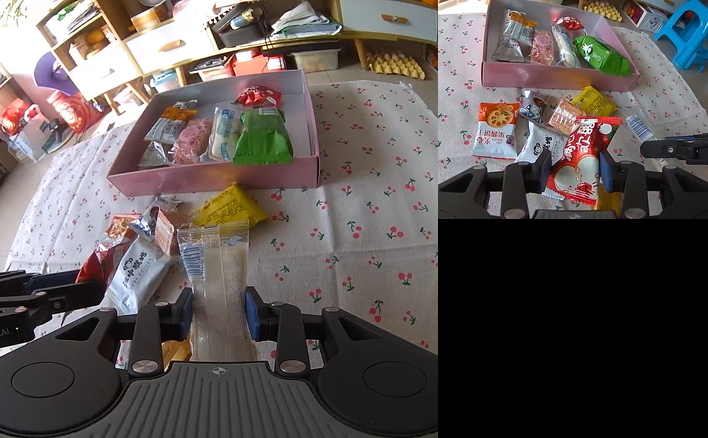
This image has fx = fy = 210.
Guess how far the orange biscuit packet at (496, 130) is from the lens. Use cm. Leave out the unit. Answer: 21.7
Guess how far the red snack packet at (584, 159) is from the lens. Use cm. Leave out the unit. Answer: 14.0
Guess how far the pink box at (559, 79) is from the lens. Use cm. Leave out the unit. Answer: 28.7
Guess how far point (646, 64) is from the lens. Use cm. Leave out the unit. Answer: 44.4
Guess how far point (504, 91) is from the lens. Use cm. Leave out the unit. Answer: 26.3
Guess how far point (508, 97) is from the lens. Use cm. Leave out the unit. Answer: 25.9
